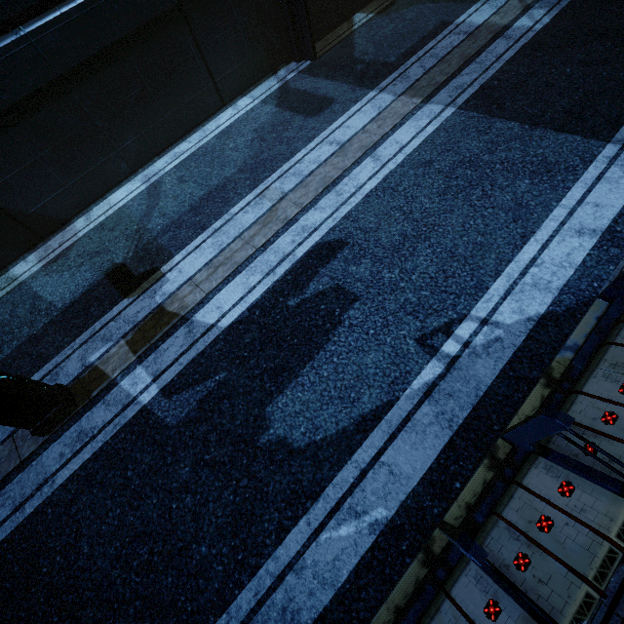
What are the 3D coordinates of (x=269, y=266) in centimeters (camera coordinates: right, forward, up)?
(-77, 564, 82)

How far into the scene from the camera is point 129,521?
13.2 ft

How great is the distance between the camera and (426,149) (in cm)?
624

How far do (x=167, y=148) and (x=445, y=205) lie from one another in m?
7.56

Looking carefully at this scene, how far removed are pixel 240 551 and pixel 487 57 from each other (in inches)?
423

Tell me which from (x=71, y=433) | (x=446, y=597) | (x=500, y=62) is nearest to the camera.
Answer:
(x=446, y=597)

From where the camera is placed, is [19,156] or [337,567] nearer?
[337,567]

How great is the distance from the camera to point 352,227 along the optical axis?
18.5 ft

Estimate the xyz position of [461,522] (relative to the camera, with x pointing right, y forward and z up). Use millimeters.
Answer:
(1547, 3225, -2172)

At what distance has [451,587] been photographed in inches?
111

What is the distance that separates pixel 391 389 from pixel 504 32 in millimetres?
9536

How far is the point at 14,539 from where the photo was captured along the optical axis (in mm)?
4234

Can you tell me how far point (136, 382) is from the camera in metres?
5.05

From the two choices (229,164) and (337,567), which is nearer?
(337,567)

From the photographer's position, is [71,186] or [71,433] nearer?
[71,433]

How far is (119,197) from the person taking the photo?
26.0 ft

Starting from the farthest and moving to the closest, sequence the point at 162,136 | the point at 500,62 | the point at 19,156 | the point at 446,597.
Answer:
1. the point at 162,136
2. the point at 500,62
3. the point at 19,156
4. the point at 446,597

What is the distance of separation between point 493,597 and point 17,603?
5428 mm

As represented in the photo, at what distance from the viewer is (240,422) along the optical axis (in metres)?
4.33

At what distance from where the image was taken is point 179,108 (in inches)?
325

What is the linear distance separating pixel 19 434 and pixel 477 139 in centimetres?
960

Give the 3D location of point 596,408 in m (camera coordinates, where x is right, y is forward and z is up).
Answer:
(2.86, 3.13, -0.96)

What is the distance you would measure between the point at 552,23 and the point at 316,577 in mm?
11955
